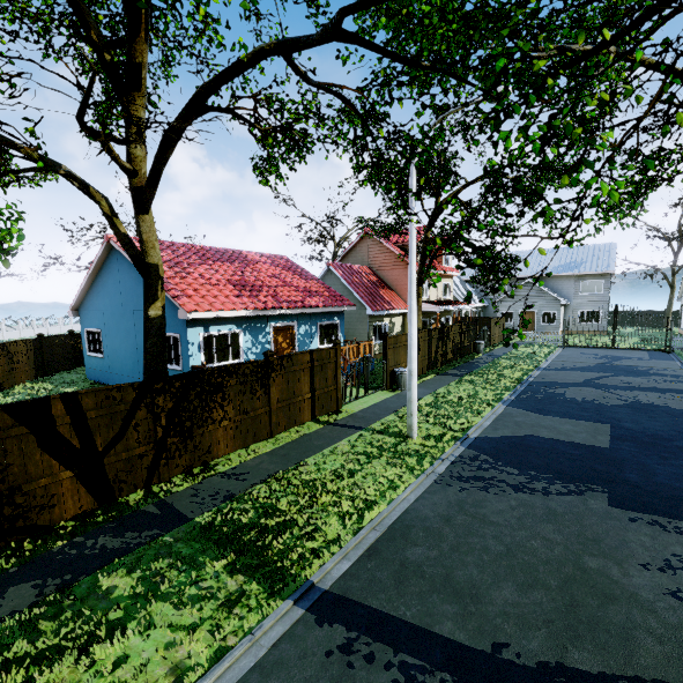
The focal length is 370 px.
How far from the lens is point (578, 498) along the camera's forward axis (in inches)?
299

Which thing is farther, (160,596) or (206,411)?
(206,411)

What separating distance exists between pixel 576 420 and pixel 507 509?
7.06m

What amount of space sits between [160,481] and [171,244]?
13.0m

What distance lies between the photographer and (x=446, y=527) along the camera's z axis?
6741 mm

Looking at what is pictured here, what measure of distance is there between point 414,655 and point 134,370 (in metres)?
16.1

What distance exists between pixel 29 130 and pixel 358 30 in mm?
5723

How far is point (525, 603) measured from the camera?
16.3 feet

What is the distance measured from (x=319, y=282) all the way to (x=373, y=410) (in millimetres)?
10938

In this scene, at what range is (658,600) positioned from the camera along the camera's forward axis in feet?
16.3

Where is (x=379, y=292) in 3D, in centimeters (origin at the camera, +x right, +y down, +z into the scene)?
(276, -343, 2660)

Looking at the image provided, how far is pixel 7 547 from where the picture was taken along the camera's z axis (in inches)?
249

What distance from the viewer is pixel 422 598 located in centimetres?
513

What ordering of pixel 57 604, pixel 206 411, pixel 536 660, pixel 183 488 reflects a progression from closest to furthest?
pixel 536 660 → pixel 57 604 → pixel 183 488 → pixel 206 411

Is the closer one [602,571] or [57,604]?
[57,604]

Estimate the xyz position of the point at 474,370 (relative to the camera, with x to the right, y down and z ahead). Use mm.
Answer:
(7656, 1693, 21141)

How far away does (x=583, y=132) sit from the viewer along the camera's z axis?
18.8 metres

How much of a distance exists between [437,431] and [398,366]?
6.05 metres

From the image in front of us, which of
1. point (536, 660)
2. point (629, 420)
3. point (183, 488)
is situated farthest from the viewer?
point (629, 420)

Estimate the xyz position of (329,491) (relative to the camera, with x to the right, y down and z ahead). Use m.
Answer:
(-0.24, 3.27, 7.93)

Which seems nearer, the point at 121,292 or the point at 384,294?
the point at 121,292

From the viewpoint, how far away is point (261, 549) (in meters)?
6.19

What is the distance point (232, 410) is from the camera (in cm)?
993
